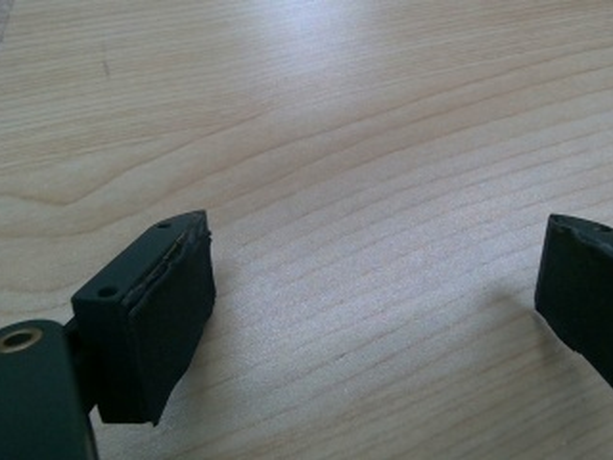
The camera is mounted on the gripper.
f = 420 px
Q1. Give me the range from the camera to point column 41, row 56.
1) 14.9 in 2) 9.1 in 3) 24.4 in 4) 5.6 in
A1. 4)

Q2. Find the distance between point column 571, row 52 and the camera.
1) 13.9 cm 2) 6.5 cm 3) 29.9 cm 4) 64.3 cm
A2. 1)

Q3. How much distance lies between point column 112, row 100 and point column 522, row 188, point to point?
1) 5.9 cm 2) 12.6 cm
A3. 2)

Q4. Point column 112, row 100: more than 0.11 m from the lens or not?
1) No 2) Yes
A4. 2)

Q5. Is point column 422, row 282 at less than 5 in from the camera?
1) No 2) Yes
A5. 2)

